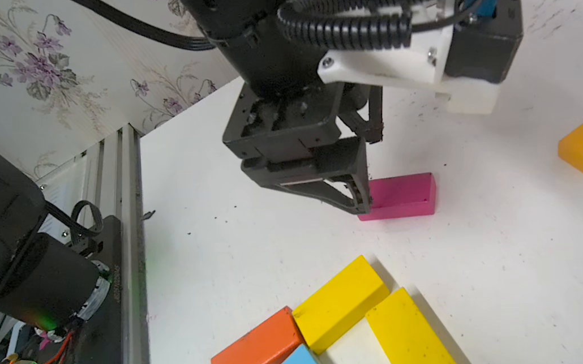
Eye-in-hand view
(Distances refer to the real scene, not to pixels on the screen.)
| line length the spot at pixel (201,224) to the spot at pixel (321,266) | 6.0 in. |
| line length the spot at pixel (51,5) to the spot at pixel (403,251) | 20.6 in. |
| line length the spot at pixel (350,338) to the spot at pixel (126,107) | 20.2 in. |
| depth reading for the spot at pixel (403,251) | 10.2 in. |
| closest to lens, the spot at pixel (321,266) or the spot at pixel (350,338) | The spot at pixel (350,338). |
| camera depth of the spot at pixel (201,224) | 15.6 in. |
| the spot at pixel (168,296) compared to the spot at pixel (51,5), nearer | The spot at pixel (168,296). |
